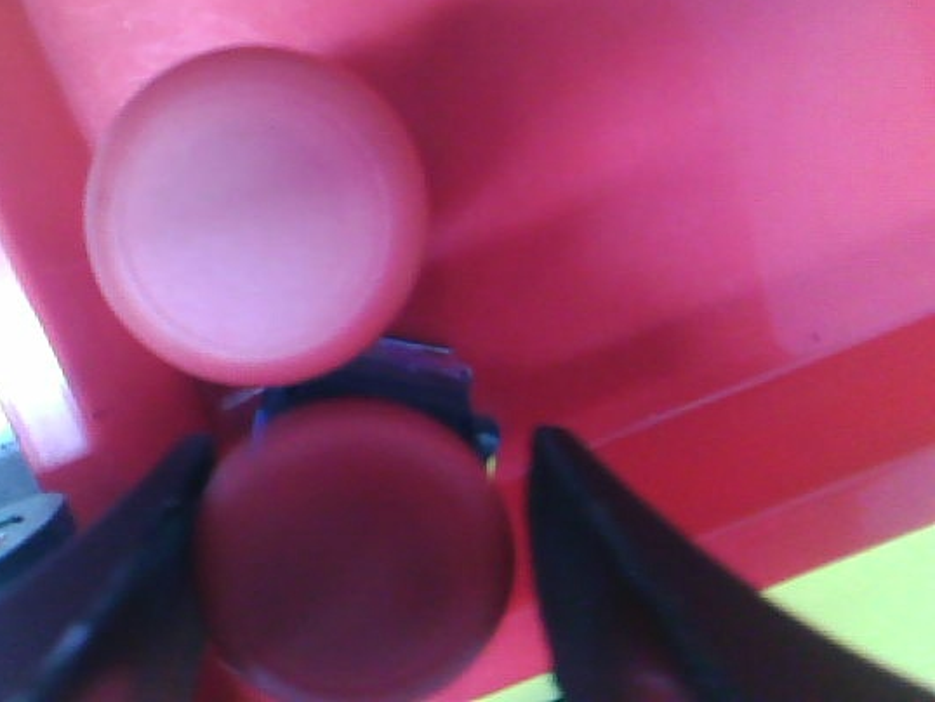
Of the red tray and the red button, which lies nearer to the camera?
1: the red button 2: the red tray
1

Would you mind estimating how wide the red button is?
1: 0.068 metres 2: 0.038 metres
2

